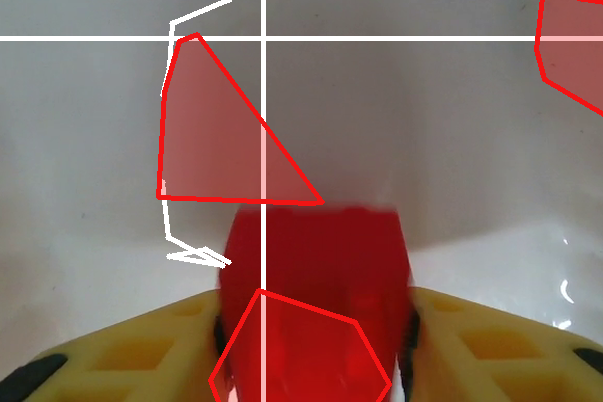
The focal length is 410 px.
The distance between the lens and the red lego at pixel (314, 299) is 8 cm.
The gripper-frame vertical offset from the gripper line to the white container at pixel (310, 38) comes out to 6 cm up.
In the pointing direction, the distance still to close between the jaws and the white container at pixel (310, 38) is 3 cm.
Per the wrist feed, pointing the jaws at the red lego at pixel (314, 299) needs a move up.
